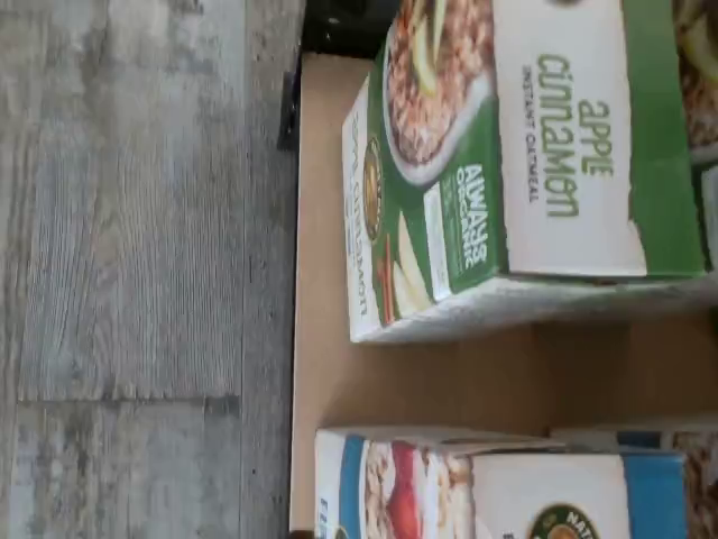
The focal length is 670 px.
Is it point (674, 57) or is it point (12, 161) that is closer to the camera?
point (674, 57)

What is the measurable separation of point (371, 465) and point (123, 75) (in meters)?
0.34

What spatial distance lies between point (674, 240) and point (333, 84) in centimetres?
25.5

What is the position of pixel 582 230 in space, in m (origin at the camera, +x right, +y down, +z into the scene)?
(0.059, -0.014, 0.187)

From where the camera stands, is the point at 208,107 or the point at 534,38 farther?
the point at 208,107

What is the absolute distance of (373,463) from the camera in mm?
240

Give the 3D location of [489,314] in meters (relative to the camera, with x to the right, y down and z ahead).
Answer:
(0.044, 0.012, 0.243)

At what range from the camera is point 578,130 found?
193mm

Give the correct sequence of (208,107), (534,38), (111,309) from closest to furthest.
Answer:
(534,38), (111,309), (208,107)

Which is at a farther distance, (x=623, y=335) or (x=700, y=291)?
(x=623, y=335)

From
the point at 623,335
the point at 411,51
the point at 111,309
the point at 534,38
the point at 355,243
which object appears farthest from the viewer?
the point at 111,309

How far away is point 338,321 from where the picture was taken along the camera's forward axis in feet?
1.23

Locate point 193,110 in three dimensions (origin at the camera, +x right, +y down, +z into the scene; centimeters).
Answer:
(-12.0, -11.7, 46.4)

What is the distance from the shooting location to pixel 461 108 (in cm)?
19.9

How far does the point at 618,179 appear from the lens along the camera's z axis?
19.3 centimetres

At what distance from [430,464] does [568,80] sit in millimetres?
115

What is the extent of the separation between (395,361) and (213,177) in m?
0.18

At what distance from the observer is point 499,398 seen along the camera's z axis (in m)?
0.38

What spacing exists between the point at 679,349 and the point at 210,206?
1.012ft

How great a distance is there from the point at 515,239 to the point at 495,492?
65 millimetres

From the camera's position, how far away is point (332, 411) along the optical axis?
36.3 centimetres

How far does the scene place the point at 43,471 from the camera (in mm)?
403

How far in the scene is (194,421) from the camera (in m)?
0.42
